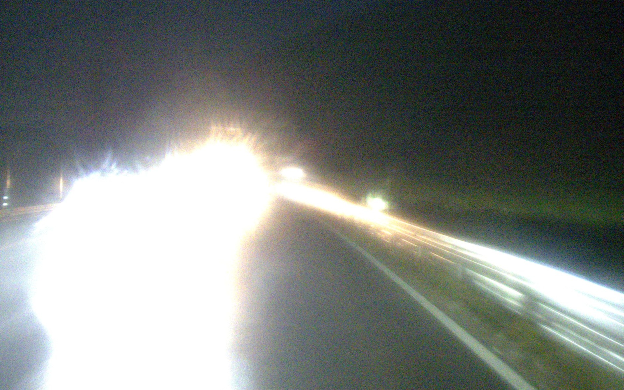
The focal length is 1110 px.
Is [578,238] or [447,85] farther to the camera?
[447,85]

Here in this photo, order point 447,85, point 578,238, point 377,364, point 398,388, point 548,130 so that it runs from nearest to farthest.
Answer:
point 398,388
point 377,364
point 578,238
point 548,130
point 447,85

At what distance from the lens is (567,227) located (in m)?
18.9

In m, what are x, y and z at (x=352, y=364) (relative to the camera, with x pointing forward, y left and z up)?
(9.27, -0.36, -1.44)

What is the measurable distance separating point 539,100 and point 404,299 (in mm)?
13721

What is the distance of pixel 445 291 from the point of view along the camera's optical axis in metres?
14.5

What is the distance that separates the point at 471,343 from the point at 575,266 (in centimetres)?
560

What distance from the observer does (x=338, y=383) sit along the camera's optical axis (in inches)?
331

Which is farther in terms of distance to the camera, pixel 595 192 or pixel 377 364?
pixel 595 192

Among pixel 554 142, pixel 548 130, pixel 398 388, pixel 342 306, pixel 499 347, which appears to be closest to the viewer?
pixel 398 388

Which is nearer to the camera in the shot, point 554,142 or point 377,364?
point 377,364

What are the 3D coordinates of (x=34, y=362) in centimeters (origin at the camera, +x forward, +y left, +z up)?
(928, 229, -142)

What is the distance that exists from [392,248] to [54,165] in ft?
54.1

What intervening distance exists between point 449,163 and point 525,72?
13.4m

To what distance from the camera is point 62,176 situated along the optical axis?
120ft

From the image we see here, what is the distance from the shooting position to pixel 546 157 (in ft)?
94.8

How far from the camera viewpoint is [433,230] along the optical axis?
28.4 meters

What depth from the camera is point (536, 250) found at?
18551 mm

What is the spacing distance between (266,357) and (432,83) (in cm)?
6088

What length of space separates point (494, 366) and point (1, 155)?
70.6 ft

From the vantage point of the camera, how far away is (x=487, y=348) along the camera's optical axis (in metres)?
10.2

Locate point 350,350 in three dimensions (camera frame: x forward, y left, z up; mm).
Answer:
(9931, -364, -1417)

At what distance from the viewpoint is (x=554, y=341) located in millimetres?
9904
